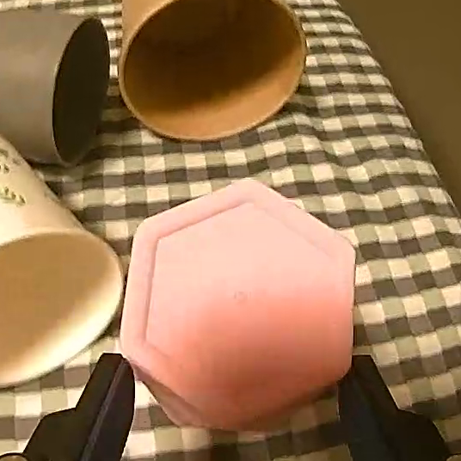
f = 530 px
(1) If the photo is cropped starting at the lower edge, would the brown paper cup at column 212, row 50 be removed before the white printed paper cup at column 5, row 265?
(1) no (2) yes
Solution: 1
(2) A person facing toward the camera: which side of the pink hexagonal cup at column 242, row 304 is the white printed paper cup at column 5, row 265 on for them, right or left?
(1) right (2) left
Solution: 1
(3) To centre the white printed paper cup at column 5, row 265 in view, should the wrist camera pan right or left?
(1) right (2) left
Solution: 2
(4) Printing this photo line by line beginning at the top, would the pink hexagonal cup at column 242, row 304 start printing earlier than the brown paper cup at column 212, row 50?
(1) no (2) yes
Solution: 1
